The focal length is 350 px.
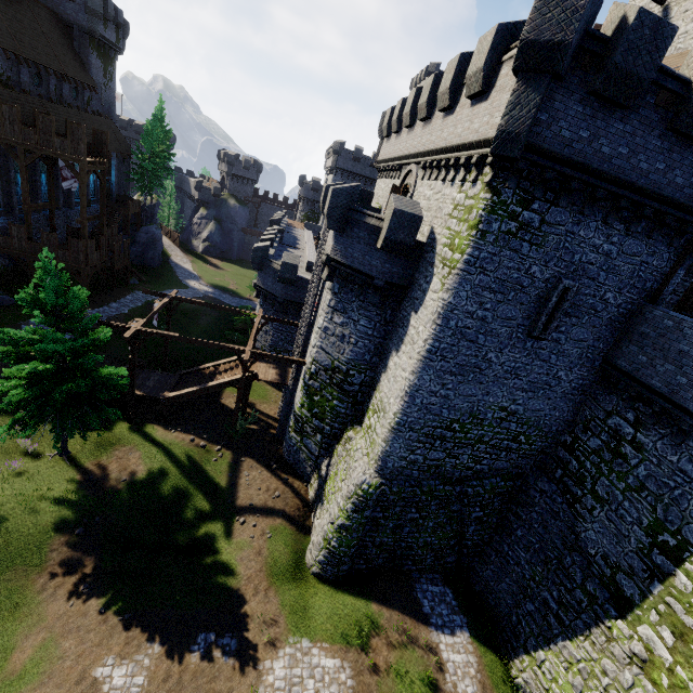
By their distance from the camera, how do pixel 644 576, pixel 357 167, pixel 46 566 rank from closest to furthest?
pixel 644 576 < pixel 46 566 < pixel 357 167

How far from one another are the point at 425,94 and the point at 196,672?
26.7 m

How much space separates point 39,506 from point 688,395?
26486mm

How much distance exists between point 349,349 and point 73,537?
49.8ft

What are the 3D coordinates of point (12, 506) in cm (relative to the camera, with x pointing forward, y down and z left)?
(1558, 718, 1502)

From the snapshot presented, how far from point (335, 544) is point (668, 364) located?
15.2 metres

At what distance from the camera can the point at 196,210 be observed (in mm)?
65312

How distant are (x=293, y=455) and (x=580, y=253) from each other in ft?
61.3

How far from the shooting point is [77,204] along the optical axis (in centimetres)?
3706

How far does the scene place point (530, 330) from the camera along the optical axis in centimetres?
1359

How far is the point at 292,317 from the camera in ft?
96.9

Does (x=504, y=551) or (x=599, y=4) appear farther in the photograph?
(x=504, y=551)

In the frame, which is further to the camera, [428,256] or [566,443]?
[566,443]

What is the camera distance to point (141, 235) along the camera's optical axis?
150 feet

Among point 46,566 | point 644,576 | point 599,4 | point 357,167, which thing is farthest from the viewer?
point 357,167

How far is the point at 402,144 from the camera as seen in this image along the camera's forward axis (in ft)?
70.9

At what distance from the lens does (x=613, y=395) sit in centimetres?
1440

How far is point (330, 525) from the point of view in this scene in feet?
54.0

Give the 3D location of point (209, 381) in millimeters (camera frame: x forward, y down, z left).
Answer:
(23109, 2347, 9135)

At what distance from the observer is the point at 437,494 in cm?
1664

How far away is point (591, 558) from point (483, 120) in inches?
675

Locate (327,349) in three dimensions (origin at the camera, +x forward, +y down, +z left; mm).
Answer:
(19234, 150, 1052)

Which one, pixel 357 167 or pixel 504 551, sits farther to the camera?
pixel 357 167
